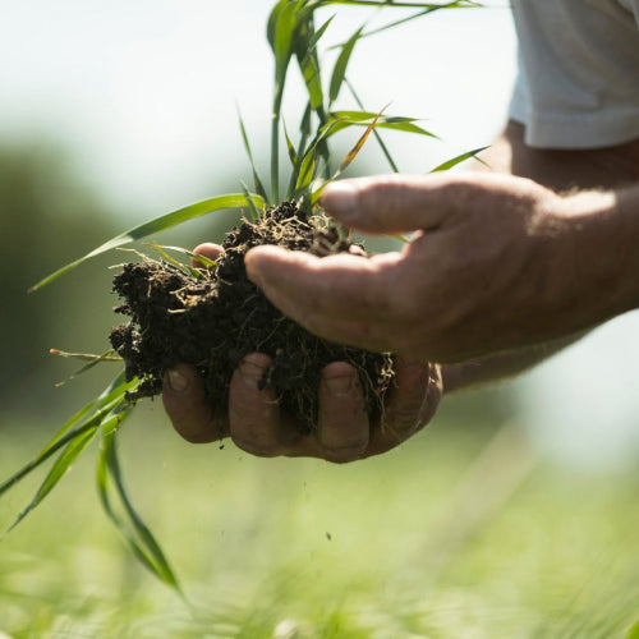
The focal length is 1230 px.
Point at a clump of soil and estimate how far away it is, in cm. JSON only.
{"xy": [235, 321], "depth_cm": 57.5}
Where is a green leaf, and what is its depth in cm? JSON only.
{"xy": [160, 226], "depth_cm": 60.9}
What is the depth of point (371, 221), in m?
0.495
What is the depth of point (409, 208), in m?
0.487
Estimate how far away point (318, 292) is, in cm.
49.1
